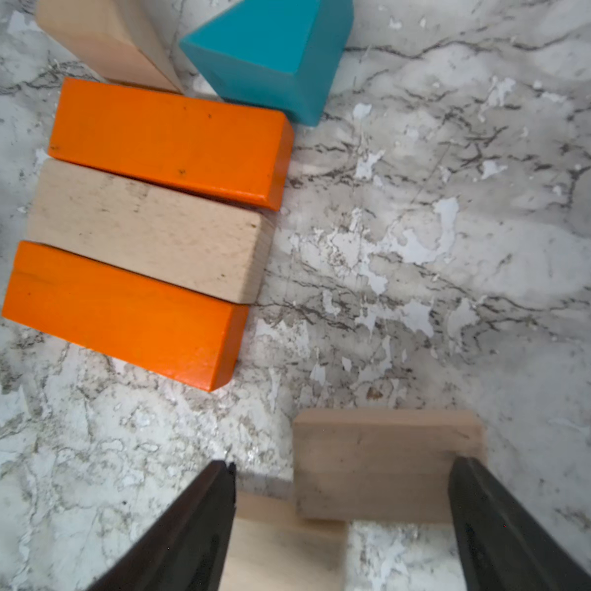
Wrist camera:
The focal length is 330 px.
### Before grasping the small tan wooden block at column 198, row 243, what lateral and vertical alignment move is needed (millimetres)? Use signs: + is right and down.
(-45, -53)

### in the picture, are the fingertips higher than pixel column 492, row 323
no

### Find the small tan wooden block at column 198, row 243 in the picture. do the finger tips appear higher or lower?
lower

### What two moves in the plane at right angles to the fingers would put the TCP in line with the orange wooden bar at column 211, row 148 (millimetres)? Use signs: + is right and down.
(-41, -79)

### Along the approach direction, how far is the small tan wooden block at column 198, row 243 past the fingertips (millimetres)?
43

